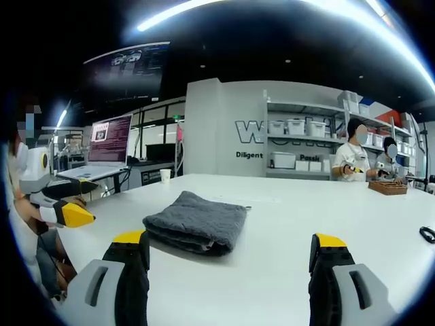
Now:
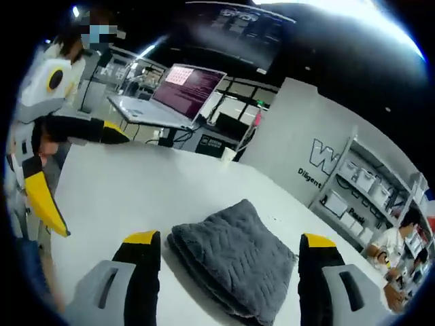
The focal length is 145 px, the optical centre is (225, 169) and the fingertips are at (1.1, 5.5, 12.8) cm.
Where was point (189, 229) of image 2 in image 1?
[151, 216]
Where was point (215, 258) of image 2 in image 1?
[169, 220]
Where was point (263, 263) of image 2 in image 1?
[209, 215]
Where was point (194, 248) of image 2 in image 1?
[156, 222]
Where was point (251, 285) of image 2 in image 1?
[198, 223]
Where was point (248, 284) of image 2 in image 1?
[196, 224]
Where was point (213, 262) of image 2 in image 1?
[168, 222]
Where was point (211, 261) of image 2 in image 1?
[167, 223]
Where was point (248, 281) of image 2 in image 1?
[196, 223]
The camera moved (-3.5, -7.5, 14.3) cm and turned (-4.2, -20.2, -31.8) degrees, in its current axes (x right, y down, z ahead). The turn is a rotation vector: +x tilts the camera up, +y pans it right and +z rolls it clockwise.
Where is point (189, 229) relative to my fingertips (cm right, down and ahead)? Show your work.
Match in image 1: (151, 216)
Lens distortion: too large to triangulate
Depth by eye ≈ 18.3 cm
Right of the camera ≈ -5.0 cm
Down from the camera ≈ 8.3 cm
From the fingertips = (right, down, depth) − fingertips = (-5.0, 8.3, 18.3) − (1.1, 5.5, 12.8) = (-6.1, 2.8, 5.5) cm
Between the fingers? no
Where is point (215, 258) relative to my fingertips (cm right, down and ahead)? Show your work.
Match in image 1: (169, 220)
Lens distortion: too large to triangulate
Depth by eye ≈ 15.3 cm
Right of the camera ≈ -1.3 cm
Down from the camera ≈ 10.9 cm
From the fingertips = (right, down, depth) − fingertips = (-1.3, 10.9, 15.3) − (1.1, 5.5, 12.8) = (-2.4, 5.4, 2.5) cm
Between the fingers? no
